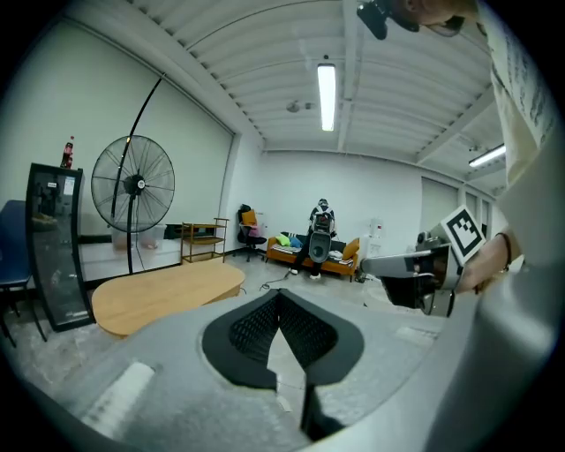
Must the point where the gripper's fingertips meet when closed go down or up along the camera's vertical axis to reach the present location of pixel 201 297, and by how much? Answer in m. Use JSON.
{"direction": "down", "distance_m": 0.338}

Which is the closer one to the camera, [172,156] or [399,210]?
[172,156]

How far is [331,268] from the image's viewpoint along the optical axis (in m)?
2.195

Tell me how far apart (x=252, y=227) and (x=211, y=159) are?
1.473 m

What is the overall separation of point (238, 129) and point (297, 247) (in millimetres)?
2721

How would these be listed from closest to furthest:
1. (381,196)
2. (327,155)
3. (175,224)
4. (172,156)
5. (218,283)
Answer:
(218,283), (172,156), (175,224), (381,196), (327,155)

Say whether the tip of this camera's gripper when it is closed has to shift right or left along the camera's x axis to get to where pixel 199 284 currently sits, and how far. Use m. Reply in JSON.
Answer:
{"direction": "left", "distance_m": 0.506}

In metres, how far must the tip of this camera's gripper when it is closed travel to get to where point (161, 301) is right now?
0.753

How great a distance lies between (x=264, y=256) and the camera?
2998 mm

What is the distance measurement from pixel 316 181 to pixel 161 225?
9.840ft

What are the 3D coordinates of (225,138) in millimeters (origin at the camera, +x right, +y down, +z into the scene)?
(-1031, -1713, 2259)

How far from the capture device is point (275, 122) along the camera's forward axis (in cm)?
236.4

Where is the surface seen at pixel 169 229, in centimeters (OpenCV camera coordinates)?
(-158.7, 7.1, 163.3)

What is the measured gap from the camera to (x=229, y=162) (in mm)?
2460

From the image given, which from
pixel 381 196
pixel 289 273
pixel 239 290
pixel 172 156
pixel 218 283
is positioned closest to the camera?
pixel 218 283

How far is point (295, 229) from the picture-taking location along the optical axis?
3.080 metres

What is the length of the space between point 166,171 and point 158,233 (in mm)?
721

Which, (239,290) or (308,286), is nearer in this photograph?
(239,290)

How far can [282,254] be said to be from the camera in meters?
2.489

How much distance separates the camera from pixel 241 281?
90.1 cm

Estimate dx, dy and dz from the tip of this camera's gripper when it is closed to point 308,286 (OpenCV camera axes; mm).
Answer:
(450, 873, 1773)

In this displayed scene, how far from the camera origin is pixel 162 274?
0.710 meters

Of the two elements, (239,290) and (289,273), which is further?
(289,273)

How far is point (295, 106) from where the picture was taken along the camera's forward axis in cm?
151.0

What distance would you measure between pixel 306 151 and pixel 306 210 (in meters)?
1.505

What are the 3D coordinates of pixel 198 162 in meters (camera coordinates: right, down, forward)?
(-1.290, -1.009, 1.862)

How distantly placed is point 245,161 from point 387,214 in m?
3.373
